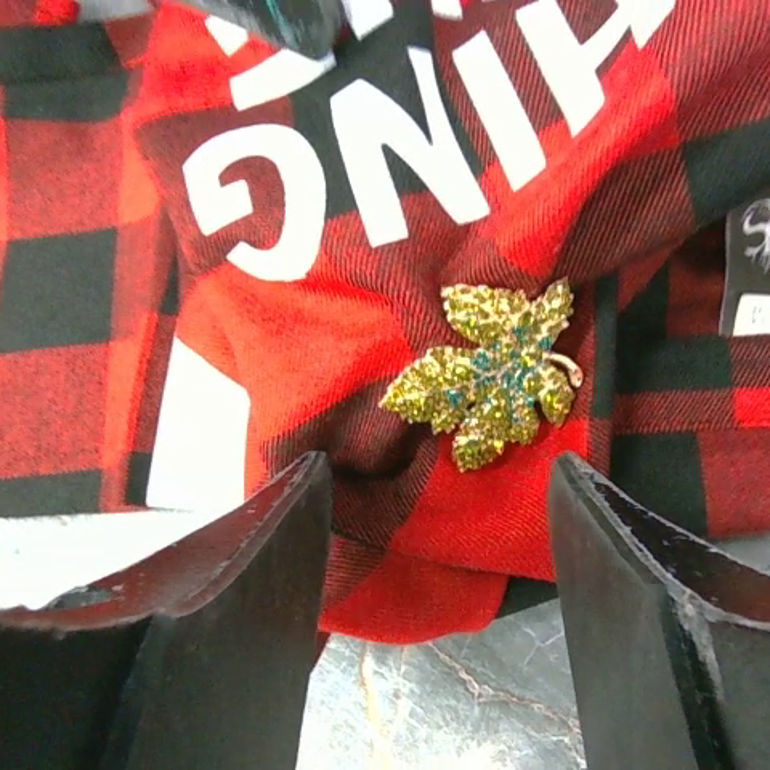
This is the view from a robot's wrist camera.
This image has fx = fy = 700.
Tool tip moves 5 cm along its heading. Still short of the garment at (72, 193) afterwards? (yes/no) yes
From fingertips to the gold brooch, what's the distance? 2.1 cm
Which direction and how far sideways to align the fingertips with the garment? left by 11.6 cm
